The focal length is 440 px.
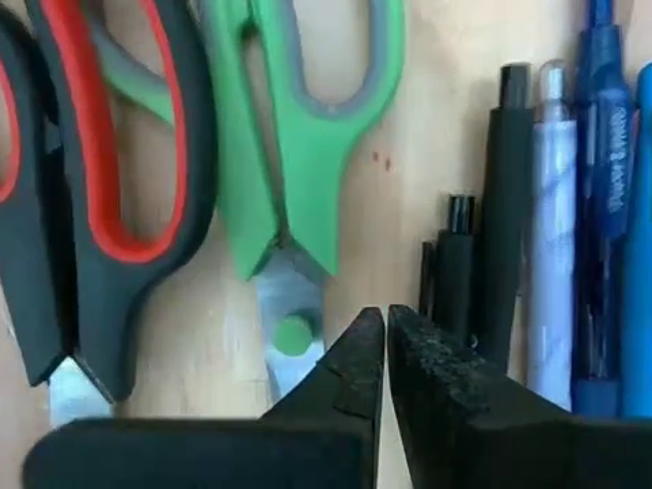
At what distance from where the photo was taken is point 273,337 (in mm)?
113

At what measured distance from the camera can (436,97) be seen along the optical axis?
0.355 feet

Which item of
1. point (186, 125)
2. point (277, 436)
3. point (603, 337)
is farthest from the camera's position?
point (603, 337)

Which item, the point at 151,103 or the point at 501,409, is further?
the point at 151,103

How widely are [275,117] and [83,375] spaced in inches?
3.10

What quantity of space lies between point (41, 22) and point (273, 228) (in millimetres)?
64

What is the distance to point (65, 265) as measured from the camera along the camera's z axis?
103 millimetres

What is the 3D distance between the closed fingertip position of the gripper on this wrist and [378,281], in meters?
0.012

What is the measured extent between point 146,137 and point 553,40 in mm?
103

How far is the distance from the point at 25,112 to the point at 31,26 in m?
0.023

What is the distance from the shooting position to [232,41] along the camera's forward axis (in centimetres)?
9.5

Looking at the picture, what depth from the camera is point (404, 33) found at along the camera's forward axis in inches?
3.75

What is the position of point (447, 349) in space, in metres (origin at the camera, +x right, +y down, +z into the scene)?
(0.022, 0.019, 0.078)

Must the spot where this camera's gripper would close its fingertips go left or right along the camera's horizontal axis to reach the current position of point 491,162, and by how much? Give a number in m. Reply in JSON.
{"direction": "right", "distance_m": 0.026}

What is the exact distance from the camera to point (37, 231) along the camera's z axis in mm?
99

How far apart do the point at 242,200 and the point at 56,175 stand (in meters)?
0.041

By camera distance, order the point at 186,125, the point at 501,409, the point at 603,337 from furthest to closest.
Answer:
the point at 603,337, the point at 186,125, the point at 501,409

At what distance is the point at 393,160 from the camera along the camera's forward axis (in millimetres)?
111

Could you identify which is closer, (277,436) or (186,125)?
(277,436)

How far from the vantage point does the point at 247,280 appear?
10.8 cm

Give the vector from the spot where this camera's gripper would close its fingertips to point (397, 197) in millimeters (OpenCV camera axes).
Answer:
(4, -31, 4)

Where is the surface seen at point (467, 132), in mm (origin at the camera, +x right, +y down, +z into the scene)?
(36, -28, 110)

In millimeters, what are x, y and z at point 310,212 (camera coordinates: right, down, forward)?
(-4, -7, 103)

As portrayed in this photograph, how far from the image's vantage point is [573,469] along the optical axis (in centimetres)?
3.5

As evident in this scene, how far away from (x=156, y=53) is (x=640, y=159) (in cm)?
12.0

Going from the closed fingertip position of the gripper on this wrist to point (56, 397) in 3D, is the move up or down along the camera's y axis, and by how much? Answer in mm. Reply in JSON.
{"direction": "down", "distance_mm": 20}

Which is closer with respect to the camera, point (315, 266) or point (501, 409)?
point (501, 409)
